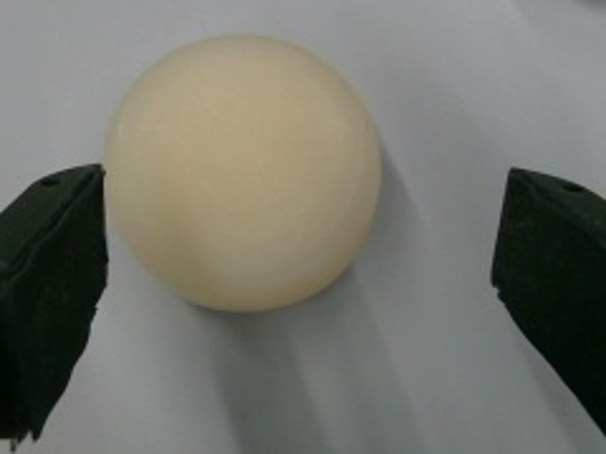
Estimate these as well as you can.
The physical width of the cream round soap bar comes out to 65 millimetres.
